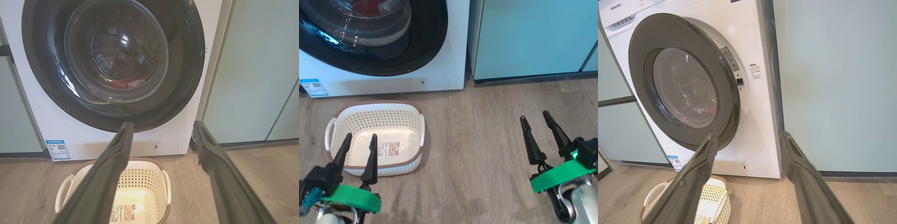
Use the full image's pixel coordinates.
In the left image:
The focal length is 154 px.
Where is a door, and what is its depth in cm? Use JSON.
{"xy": [187, 62], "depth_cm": 49.0}
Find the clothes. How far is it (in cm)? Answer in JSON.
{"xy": [122, 83], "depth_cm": 54.4}
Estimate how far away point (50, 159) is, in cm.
71.0
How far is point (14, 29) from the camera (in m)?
0.393
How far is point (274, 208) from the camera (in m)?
0.601
